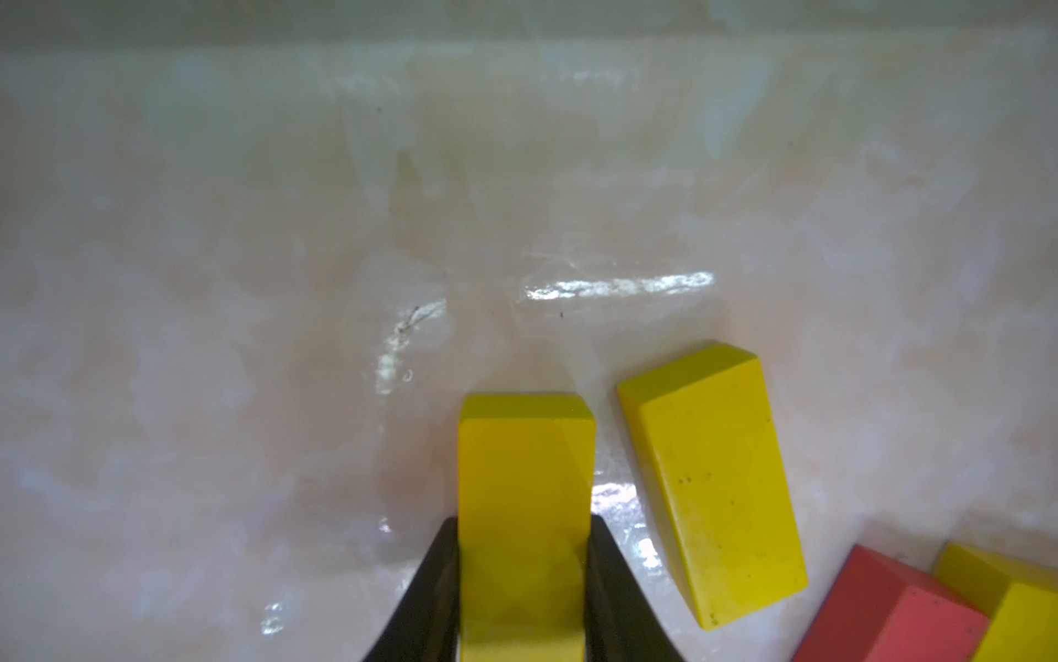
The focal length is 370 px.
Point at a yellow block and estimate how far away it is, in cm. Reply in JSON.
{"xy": [696, 405], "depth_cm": 8.3}
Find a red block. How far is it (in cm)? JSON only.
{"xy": [890, 614], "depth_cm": 9.9}
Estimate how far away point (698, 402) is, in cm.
8.3
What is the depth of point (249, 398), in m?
0.089
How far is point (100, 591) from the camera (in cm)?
9.3
